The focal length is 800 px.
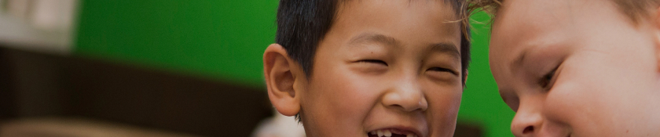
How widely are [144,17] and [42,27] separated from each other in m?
0.67

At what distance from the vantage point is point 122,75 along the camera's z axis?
518 cm

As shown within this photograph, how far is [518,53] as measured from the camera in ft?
1.92

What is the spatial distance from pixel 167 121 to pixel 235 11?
887mm

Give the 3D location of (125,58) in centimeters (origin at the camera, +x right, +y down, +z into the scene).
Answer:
(-141, -7, 560)

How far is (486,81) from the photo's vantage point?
4908mm

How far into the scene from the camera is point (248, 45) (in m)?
5.44

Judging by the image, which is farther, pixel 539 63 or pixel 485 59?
pixel 485 59

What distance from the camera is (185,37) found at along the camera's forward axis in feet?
18.1

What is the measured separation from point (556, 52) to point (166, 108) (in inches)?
186

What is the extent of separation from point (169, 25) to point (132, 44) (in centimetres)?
30

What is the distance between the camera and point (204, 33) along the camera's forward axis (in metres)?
5.49

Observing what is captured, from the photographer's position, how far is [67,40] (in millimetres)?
5719

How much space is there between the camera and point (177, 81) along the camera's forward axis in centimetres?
515

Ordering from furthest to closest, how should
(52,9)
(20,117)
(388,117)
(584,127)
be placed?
(52,9), (20,117), (388,117), (584,127)

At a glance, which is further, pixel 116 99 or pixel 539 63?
pixel 116 99

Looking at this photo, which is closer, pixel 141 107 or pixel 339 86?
pixel 339 86

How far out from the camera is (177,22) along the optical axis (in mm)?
5542

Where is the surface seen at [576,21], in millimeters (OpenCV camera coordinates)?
(175, -33, 561)

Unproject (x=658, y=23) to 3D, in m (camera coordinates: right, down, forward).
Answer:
(0.23, -0.03, 0.55)

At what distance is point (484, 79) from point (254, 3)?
162 cm

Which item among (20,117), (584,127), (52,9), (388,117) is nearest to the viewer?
(584,127)

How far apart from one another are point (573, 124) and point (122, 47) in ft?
17.5
